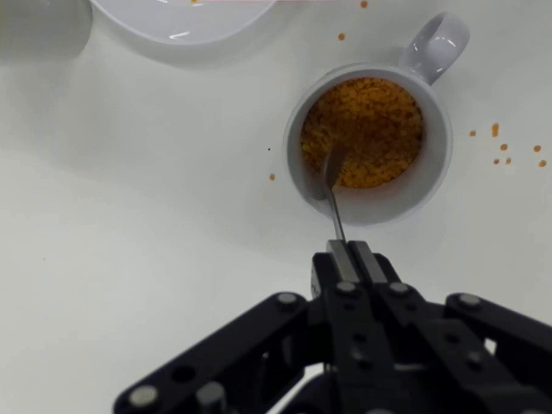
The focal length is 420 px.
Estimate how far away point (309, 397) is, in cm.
8.8
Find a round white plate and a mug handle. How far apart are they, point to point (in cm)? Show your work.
Round white plate: pixel (171, 22), depth: about 29.8 cm
Mug handle: pixel (438, 44), depth: about 26.4 cm
Offset in the image plane: about 18.0 cm
Depth offset = 29.8 - 26.4 = 3.4 cm
Total distance = sqrt(offset in the image plane^2 + depth offset^2) = sqrt(18.0^2 + 3.4^2) = 18.3 cm
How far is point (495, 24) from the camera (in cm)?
27.4
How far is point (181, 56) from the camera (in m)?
0.313
